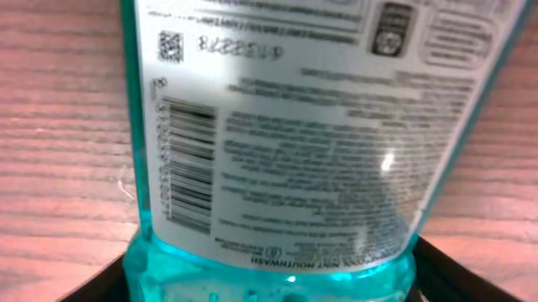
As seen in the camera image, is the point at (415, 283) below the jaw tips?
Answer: yep
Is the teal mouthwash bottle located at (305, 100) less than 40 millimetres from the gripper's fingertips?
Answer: nope
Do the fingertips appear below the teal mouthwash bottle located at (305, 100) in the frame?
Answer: yep
